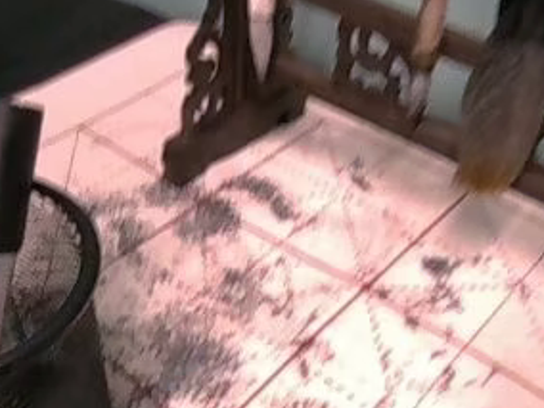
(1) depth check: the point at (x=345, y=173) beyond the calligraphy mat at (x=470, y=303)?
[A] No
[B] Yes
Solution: B
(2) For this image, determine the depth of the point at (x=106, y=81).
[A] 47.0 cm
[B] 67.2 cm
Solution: A
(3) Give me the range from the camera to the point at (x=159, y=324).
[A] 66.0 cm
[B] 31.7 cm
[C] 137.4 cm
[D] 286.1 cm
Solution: B
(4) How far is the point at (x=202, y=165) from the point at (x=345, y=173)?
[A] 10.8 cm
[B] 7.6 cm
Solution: B
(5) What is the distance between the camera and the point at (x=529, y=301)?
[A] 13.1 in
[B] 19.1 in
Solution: A
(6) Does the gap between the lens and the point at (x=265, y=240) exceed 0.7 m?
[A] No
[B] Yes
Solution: A
